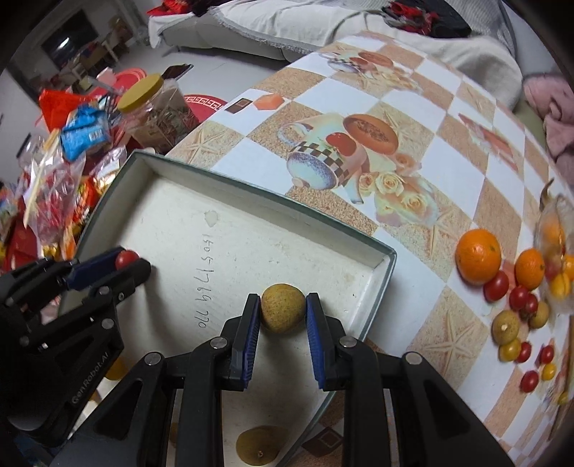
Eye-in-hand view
the spot at [173, 247] camera range (centimetres): 14.8
lens-to-spot at [132, 222] distance (centimetres): 16.1
distance from camera to the brown fruit near [282, 309] (centimetres): 10.3
the spot at [95, 200] or the spot at [413, 238] farther away: spot at [95, 200]
the spot at [332, 92] depth from viewpoint (centimetres): 18.3
deeper object, the spot at [272, 379] vs the spot at [113, 202]: spot at [113, 202]
